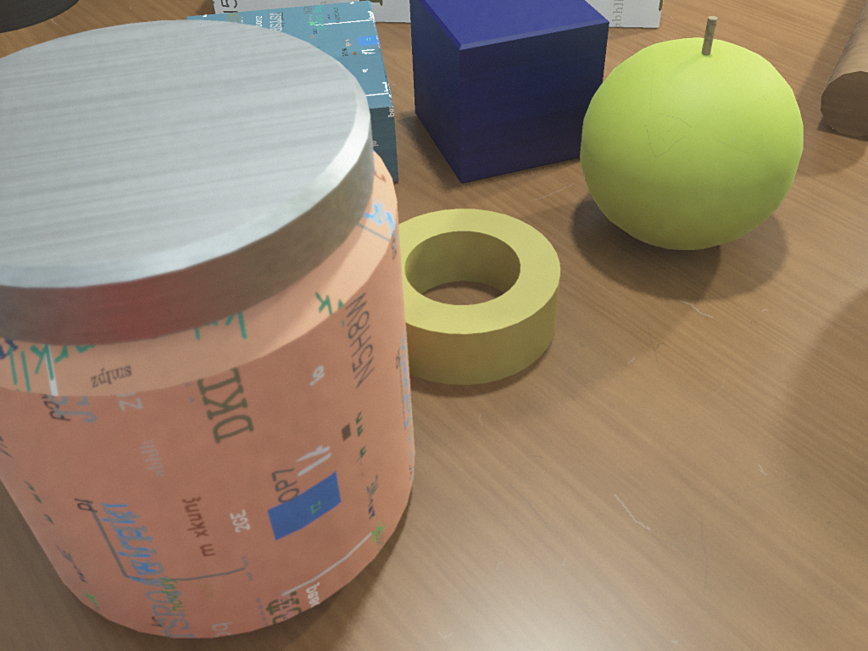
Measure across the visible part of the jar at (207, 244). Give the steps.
Real size ≈ 12.3 cm
Edge pixels: (207, 20), (207, 637)
Apparent size = 637 - 20 = 617 px
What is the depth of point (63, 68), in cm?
16.1
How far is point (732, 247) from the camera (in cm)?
27.5
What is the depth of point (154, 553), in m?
0.158
